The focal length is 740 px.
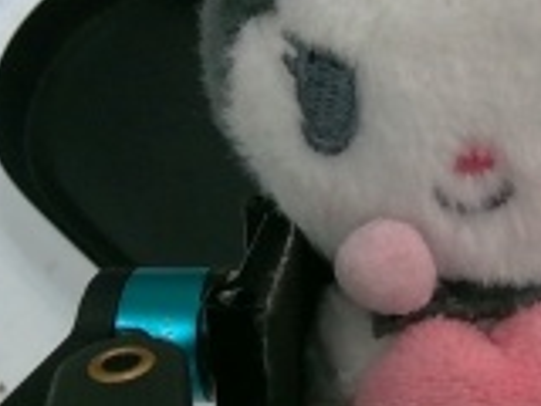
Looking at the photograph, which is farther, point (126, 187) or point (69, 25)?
point (69, 25)

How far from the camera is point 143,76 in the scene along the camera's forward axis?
1.276 feet

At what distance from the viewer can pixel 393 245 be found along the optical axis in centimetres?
7.2

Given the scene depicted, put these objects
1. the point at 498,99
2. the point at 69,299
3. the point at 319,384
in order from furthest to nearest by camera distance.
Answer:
1. the point at 69,299
2. the point at 319,384
3. the point at 498,99

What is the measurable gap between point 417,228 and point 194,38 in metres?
0.333

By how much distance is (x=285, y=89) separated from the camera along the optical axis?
0.073 meters

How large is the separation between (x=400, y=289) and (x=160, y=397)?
0.025m

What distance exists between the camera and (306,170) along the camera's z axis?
2.96 inches

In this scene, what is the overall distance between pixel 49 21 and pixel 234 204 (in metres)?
0.140

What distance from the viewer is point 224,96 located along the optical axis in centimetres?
7.6

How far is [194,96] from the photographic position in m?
0.376

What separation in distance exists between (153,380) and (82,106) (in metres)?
0.339

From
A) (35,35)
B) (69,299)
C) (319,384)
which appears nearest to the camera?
(319,384)

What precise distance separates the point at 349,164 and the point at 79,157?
12.67 inches

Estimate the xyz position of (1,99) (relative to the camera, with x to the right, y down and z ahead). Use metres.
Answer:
(-0.126, -0.049, 0.378)

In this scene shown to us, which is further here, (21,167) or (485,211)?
(21,167)

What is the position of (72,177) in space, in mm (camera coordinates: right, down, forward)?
(-93, -12, 375)

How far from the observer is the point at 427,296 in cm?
7.4

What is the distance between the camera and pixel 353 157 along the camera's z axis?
0.072 meters

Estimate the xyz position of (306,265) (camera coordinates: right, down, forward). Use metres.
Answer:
(0.005, 0.008, 0.089)

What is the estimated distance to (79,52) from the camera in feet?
1.328

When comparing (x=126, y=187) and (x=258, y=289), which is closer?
(x=258, y=289)

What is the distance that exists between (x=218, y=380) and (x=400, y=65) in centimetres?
3.7
